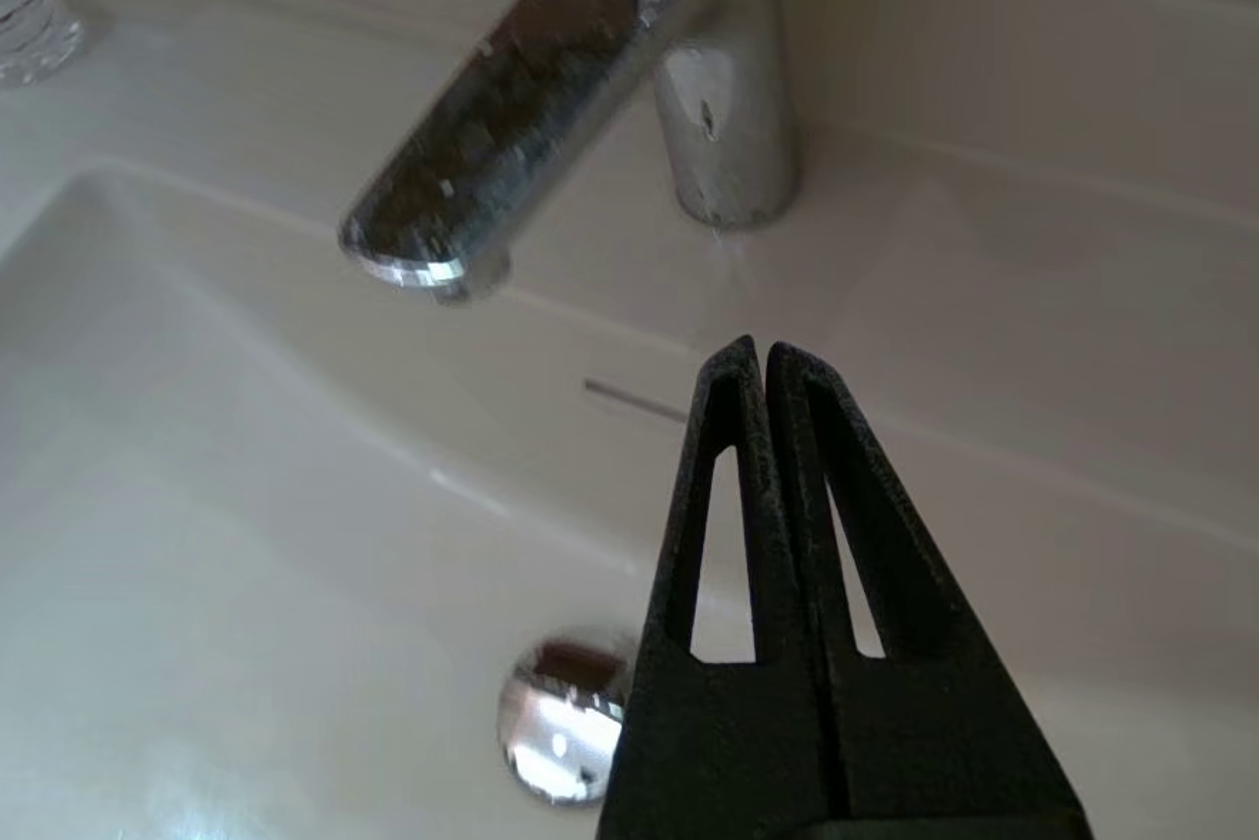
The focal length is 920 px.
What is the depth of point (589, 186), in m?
0.354
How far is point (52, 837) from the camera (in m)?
0.365
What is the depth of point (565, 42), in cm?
24.8
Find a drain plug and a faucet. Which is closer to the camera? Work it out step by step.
Drain plug: pixel (558, 715), depth: about 36.2 cm
Faucet: pixel (528, 110), depth: about 23.6 cm
Comparison: 23.6 < 36.2
Answer: faucet
